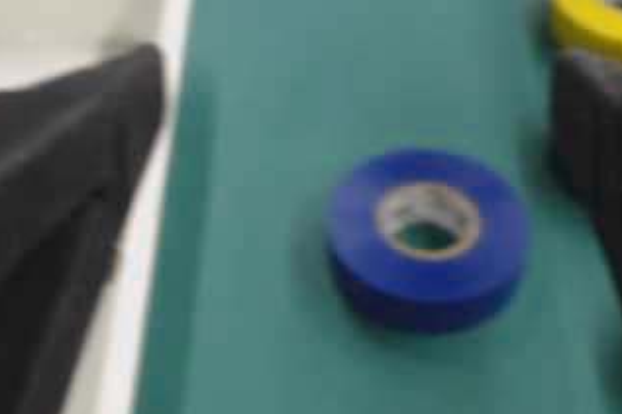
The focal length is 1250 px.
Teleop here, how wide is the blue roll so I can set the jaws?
2.8 inches
